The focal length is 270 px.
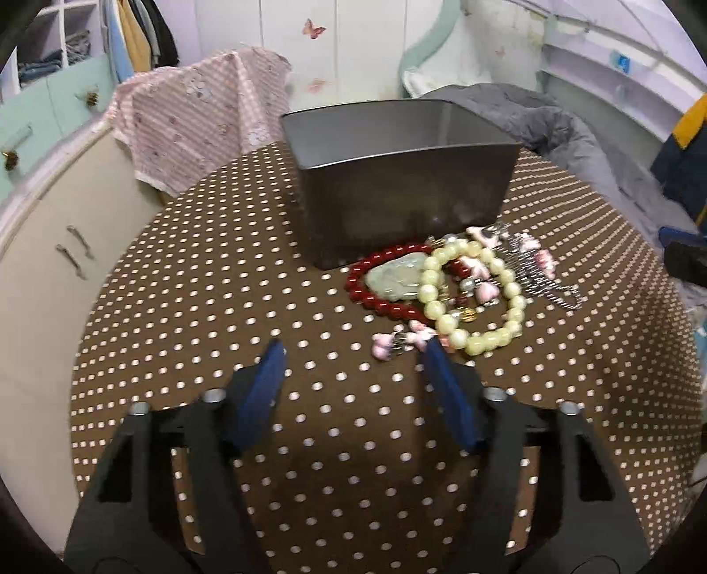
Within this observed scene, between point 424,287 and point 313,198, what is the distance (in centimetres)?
6.9

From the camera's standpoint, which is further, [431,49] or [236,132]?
[431,49]

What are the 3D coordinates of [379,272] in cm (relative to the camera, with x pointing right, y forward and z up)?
(1.3, 14.8, 0.0)

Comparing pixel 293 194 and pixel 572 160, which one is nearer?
pixel 293 194

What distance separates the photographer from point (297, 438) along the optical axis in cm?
9.9

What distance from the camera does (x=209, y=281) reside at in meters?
0.15

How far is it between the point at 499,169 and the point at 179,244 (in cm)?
23.2

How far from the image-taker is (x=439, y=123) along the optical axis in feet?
0.67

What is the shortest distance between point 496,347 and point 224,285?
0.518 feet

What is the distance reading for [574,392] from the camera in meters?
0.10

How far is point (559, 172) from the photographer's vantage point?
0.26 m

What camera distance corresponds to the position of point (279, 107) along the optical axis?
1.04 m

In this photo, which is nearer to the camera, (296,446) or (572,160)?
(296,446)

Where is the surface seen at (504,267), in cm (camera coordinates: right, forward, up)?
(9.2, 15.0, 0.3)

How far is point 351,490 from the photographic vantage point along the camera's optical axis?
0.08m

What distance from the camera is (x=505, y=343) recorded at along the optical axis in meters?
0.12

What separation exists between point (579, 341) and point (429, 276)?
106 mm

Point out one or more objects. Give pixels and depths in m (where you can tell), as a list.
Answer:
- jade pendant [393, 278]: 0.145 m
- round dotted table [221, 309]: 0.142 m
- dark metal box [398, 177]: 0.128 m
- silver chain [539, 278]
- pale green bead bracelet [473, 300]
- red bead bracelet [380, 303]
